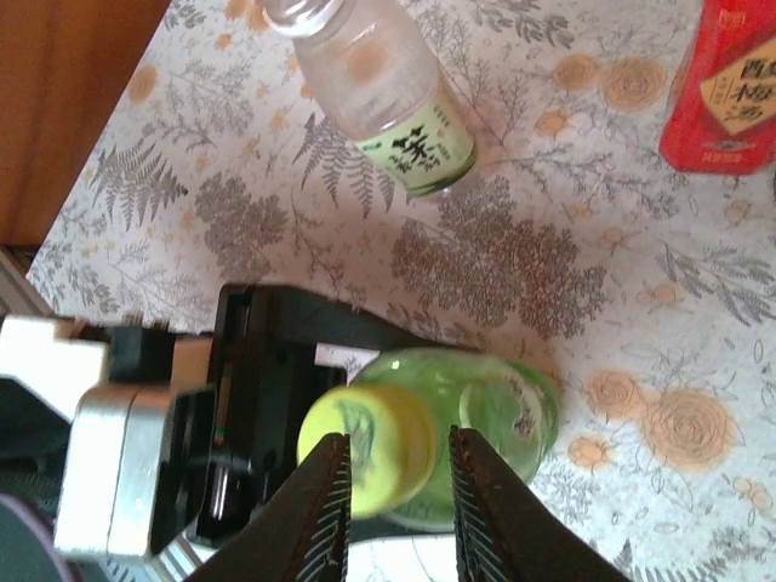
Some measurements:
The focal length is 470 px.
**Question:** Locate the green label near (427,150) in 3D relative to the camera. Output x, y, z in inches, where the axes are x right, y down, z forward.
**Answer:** (0.9, -3.3, 10.8)

